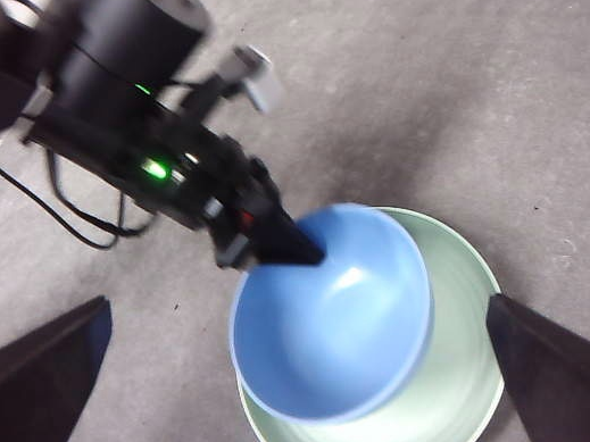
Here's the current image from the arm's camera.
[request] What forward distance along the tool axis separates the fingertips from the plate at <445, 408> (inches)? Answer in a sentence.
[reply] The forward distance from the fingertips along the tool axis to the plate at <445, 408> is 6.2 inches.
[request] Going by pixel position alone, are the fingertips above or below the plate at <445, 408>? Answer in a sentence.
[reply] In the photo, the fingertips are above the plate at <445, 408>.
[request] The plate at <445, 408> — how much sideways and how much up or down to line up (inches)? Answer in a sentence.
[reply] The end effector points straight at the plate at <445, 408> after shifting 3.7 inches to the right and 7.2 inches down.
